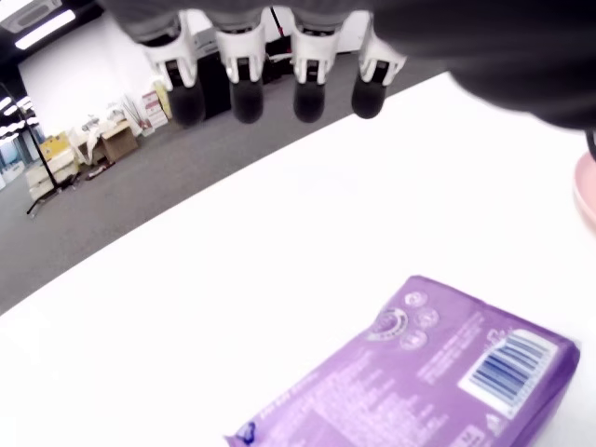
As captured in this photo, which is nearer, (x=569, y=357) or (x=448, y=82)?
(x=569, y=357)

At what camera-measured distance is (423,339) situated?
132 millimetres

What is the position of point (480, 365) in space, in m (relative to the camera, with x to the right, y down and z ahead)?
(0.063, 0.048, 0.114)

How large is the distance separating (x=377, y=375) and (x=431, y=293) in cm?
4.6

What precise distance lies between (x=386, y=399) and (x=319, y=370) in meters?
0.032

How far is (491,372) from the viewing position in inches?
4.32

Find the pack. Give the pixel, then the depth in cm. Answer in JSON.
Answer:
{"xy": [428, 372], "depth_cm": 11.9}

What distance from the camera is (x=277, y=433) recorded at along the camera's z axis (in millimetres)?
122

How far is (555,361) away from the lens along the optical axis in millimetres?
103

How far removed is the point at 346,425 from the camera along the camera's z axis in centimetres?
11.2

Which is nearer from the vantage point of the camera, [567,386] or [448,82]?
[567,386]

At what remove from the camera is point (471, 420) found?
0.098 m

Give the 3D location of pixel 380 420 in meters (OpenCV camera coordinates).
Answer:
(0.027, 0.062, 0.109)

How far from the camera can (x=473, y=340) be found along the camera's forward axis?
0.124 meters

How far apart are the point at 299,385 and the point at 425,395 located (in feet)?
0.161

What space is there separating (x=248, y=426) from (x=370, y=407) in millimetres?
48

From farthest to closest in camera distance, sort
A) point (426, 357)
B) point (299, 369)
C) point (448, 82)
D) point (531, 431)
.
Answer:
point (448, 82) → point (299, 369) → point (426, 357) → point (531, 431)

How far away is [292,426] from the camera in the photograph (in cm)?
12.1
